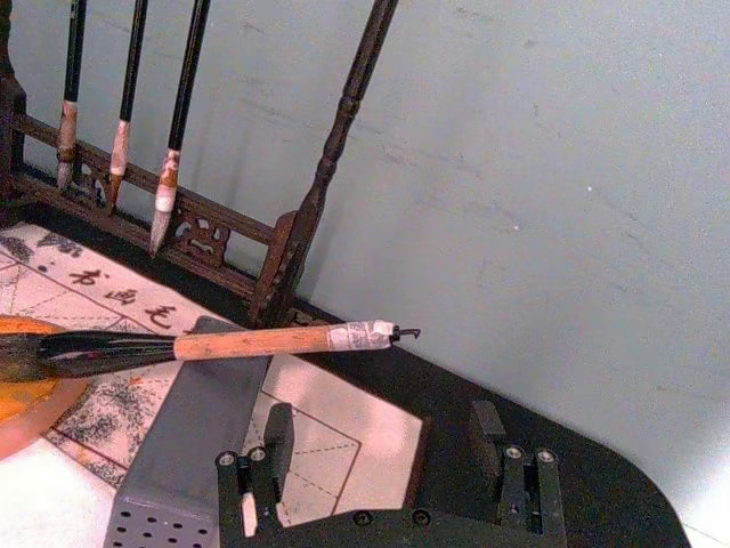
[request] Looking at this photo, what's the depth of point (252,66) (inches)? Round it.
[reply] approximately 16 inches
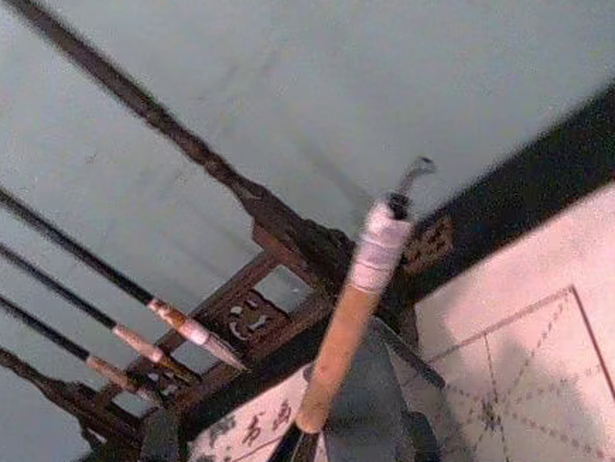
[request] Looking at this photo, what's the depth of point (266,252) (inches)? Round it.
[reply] approximately 13 inches
